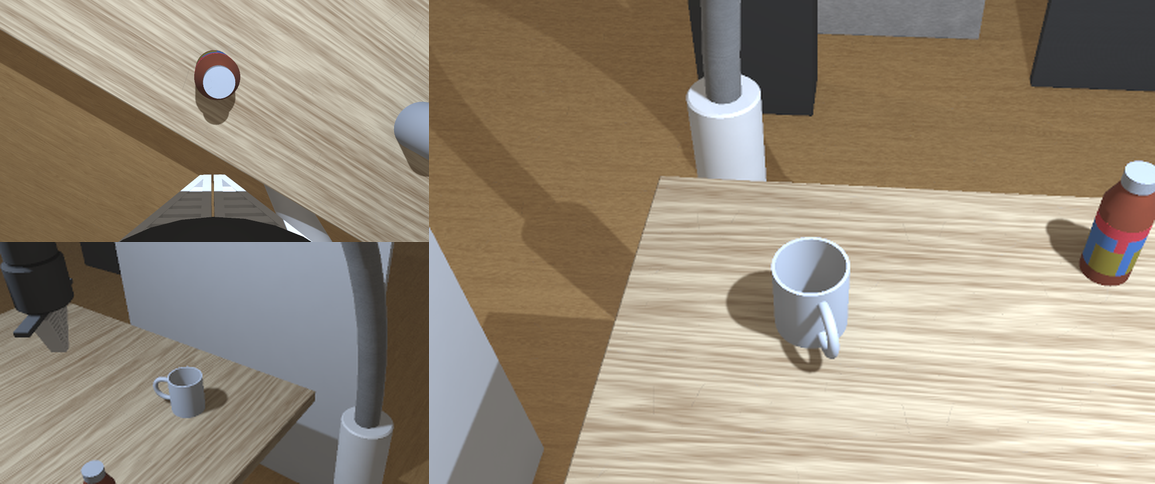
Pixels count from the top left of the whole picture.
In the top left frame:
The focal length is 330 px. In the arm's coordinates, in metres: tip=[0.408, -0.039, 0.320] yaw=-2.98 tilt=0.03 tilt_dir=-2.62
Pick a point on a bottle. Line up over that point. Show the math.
Bottle: pixel (216, 75)
Going straight down, the gripper lands at: (205, 91)
Offset right in the picture ~ 0.010 m
Offset up in the picture ~ 0.020 m
Picture right, in the arm's axes = (cos(yaw), sin(yaw)) = (cos(-2.98), sin(-2.98)) = (-0.987, -0.161)
Picture up, in the arm's axes = (-sin(yaw), cos(yaw)) = (0.161, -0.987)
Move = offset right * picture right + offset up * picture up = 0.010 * (-0.987, -0.161) + 0.020 * (0.161, -0.987) = (-0.007, -0.021) m
Target = tip + move = (0.408, -0.039) + (-0.007, -0.021) = (0.401, -0.060) m
Distance to move = sqrt((-0.007)**2 + (-0.021)**2) = 0.022 m
Lined up before moving (within 0.02 m)? 0.022 >= 0.02, so no
